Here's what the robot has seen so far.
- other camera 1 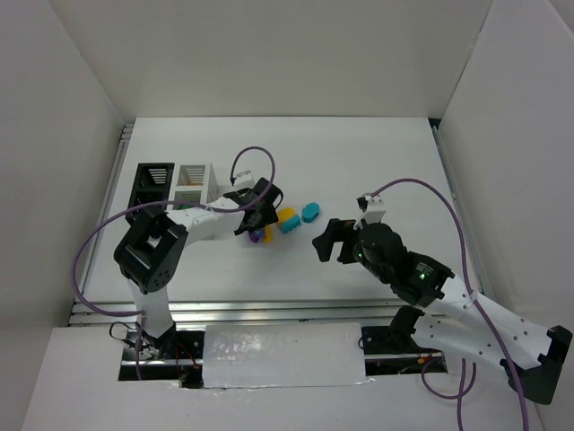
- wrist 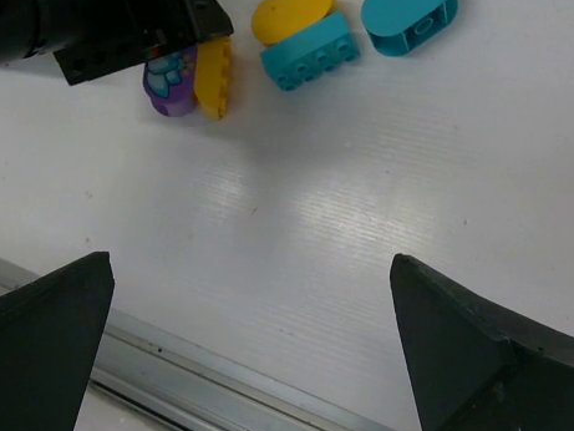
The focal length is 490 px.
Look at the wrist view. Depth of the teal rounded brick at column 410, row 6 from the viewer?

30.9 cm

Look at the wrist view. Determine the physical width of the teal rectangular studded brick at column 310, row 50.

3.3 cm

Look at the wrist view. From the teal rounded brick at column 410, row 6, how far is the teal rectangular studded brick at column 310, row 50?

6.9 cm

